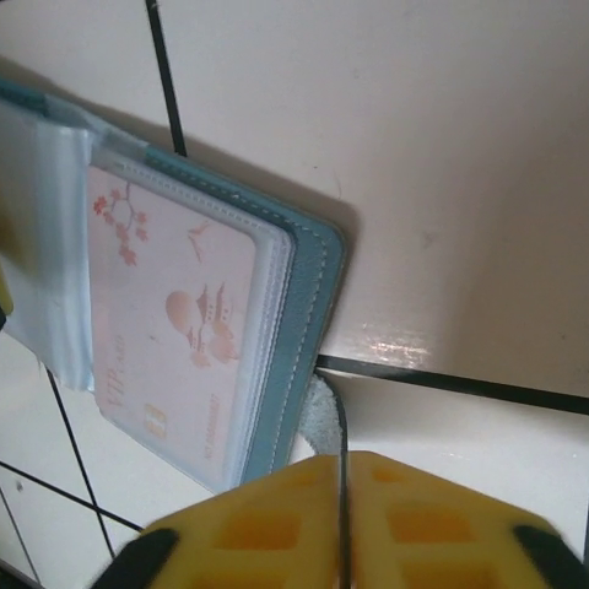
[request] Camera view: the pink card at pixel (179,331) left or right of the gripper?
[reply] From what I can see, left.
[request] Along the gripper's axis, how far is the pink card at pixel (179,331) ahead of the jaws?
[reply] 1.8 in ahead.
